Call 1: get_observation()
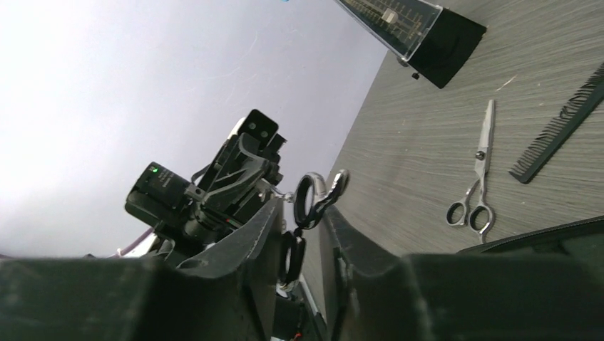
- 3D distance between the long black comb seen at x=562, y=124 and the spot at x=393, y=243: 0.21 m.
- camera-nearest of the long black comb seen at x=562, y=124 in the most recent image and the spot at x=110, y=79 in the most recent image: The long black comb seen at x=562, y=124 in the most recent image.
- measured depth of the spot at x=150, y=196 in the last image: 0.35 m.
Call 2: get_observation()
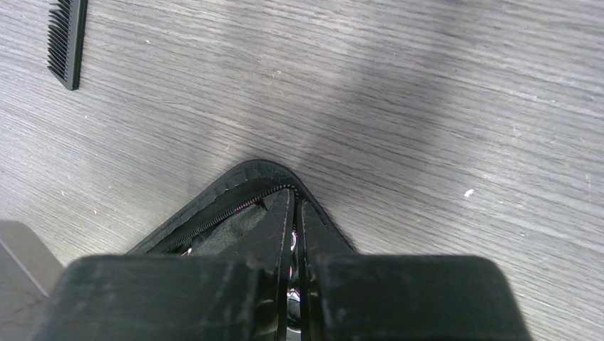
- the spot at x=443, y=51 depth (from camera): 0.11 m.
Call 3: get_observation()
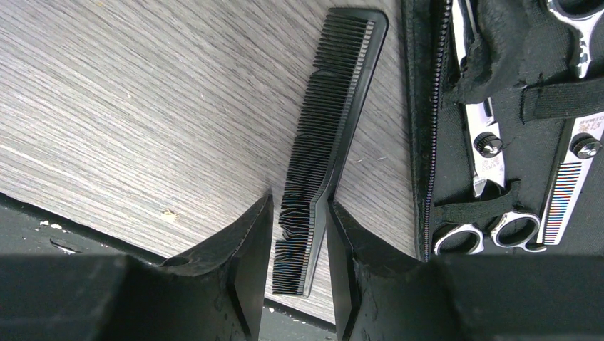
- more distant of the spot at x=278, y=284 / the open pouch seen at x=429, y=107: The spot at x=278, y=284.
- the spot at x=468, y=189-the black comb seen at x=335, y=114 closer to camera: The black comb seen at x=335, y=114.
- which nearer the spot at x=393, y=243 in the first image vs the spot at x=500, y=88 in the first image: The spot at x=500, y=88 in the first image.
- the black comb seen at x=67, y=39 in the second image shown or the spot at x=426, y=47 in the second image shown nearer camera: The spot at x=426, y=47 in the second image shown.
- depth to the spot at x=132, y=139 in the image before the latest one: 0.19 m.
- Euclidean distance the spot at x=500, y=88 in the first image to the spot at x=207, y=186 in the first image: 0.33 m.
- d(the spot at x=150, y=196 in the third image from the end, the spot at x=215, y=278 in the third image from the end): 0.34 m.
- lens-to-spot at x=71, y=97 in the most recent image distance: 0.11 m.
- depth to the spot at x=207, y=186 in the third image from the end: 0.31 m.
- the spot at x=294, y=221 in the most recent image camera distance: 0.16 m.
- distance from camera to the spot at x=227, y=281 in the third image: 0.07 m.
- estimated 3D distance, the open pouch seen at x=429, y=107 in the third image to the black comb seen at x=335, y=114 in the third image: 0.03 m.
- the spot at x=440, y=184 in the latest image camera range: 0.14 m.
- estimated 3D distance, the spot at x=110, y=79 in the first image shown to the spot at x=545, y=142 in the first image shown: 0.78 m.
